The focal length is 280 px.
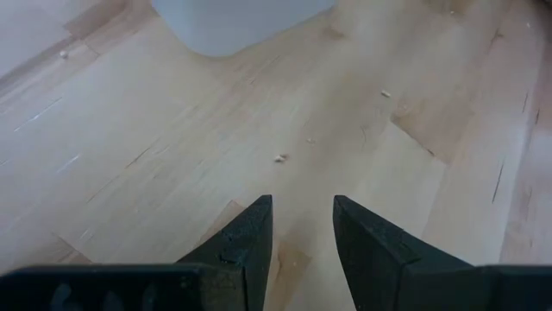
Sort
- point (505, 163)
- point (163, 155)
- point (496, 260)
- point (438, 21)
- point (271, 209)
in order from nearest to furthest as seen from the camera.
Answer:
1. point (271, 209)
2. point (163, 155)
3. point (496, 260)
4. point (505, 163)
5. point (438, 21)

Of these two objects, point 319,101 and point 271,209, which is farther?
point 319,101

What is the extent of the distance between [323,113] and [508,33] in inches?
8.18

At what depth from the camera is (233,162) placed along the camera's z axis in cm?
12.6

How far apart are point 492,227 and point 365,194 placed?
8.0cm

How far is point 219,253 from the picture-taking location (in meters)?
0.062

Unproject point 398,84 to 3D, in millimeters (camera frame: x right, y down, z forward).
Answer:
(75, -46, 174)

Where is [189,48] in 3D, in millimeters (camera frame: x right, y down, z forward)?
(-45, -55, 141)

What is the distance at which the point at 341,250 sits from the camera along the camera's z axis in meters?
0.095

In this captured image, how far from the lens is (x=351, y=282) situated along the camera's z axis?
8.7 cm

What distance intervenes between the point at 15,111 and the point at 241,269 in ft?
0.382

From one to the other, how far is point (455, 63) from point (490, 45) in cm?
5.1

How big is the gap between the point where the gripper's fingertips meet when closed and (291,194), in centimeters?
1.9

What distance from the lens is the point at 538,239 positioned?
0.160 meters

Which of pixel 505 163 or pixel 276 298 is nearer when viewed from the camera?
pixel 276 298

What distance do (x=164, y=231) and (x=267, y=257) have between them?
0.045 m

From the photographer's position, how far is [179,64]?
13.6 centimetres

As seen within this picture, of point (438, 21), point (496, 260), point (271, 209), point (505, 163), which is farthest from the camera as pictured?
point (438, 21)

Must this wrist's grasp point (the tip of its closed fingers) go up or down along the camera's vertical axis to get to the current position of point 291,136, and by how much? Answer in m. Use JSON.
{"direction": "up", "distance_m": 0.030}

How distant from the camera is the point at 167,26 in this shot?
0.142 meters

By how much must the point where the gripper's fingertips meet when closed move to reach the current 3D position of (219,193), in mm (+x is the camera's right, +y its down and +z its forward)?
(-35, -4, 10)

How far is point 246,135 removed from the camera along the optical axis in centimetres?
13.2

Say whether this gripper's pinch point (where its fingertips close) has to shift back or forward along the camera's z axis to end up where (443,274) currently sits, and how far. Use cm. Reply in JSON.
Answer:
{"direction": "back", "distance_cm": 6.4}

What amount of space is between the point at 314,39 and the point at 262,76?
0.151 feet

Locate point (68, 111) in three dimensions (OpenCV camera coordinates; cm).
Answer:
(-8.7, -1.9, 11.4)

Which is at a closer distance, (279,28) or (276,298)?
(276,298)

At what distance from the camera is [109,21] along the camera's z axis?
13.5cm
